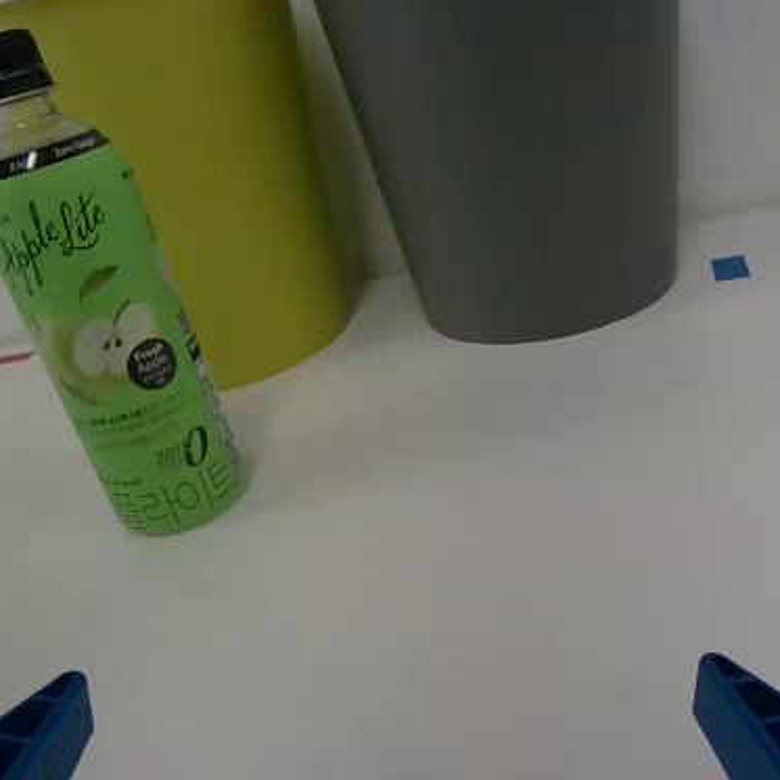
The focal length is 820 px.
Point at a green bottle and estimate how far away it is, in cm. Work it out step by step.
Location: (105, 333)
Edge pixels: (17, 313), (157, 247)
Apparent span = √((157 - 17)² + (313 - 247)²) = 155 px
True span ≈ 6.0 cm
Depth = focal length · true span / apparent span = 820 · 6.0 / 155 = 31.7 cm
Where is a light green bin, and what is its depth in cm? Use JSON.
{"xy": [210, 145], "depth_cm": 44.1}
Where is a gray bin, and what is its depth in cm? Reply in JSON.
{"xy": [525, 74], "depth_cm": 38.5}
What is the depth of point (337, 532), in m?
0.34
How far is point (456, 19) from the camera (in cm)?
37.4
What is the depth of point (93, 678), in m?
0.29
